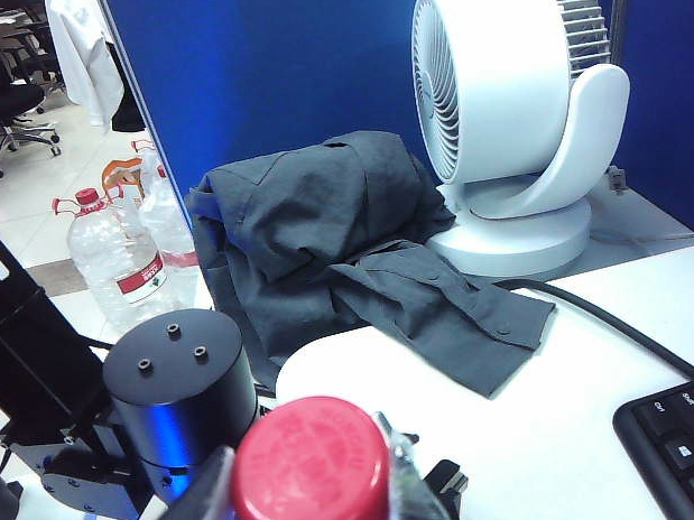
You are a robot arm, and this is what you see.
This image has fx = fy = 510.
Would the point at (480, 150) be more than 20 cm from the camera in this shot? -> Yes
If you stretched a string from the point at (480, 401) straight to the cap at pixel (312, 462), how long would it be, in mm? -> 321
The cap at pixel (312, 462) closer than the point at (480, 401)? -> Yes
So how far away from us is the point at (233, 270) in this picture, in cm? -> 50.1
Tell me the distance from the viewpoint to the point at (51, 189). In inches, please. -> 112.6
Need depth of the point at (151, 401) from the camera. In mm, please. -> 208
